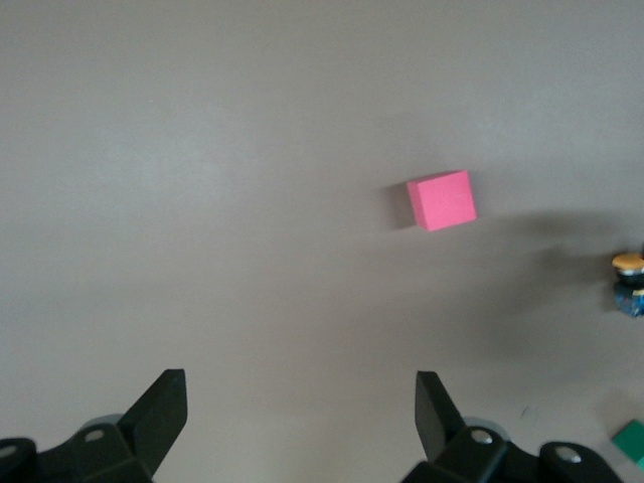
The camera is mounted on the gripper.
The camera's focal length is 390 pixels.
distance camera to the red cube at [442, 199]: 0.455 metres.
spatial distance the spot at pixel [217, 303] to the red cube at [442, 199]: 0.328 metres.
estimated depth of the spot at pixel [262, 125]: 0.496 metres.
